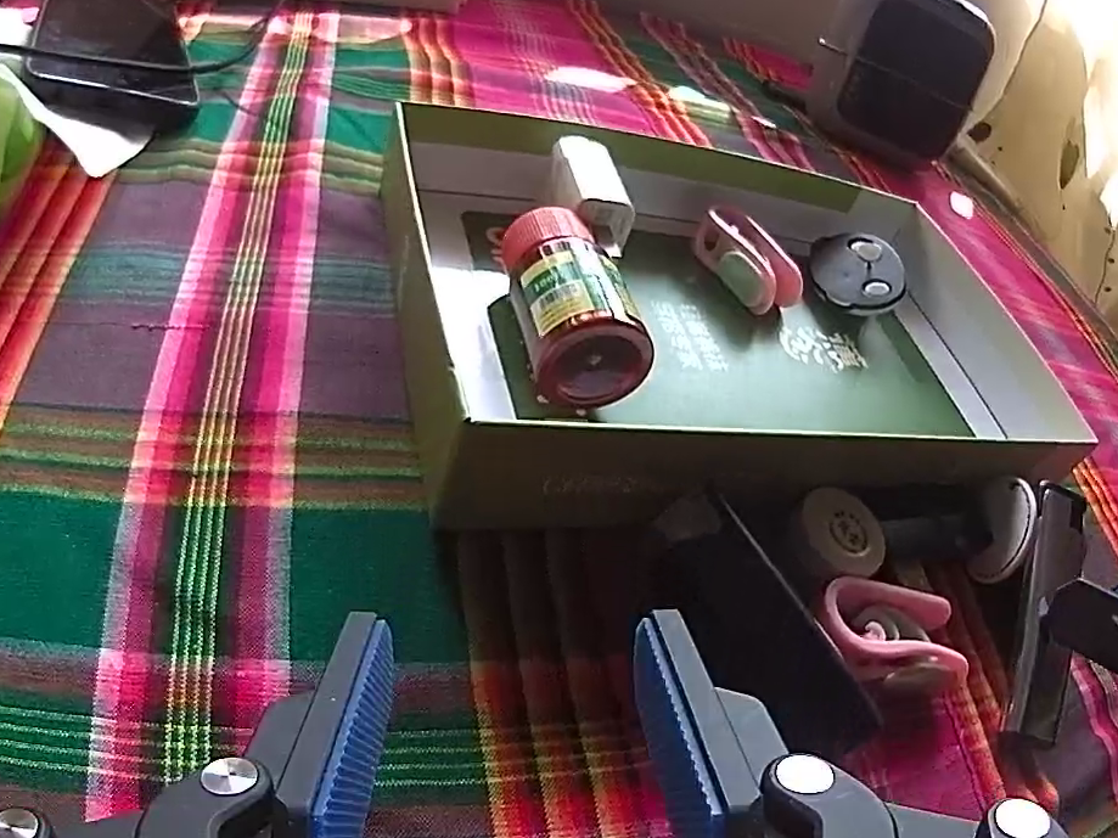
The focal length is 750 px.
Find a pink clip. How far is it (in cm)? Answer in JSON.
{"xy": [742, 258], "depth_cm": 25.4}
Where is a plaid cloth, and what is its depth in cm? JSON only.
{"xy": [24, 465], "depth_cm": 15.0}
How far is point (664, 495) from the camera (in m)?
0.175
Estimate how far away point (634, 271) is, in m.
0.256
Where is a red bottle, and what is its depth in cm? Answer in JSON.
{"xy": [578, 313], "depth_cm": 18.1}
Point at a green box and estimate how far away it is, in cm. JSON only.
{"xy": [754, 453], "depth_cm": 16.7}
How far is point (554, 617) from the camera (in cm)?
16.2
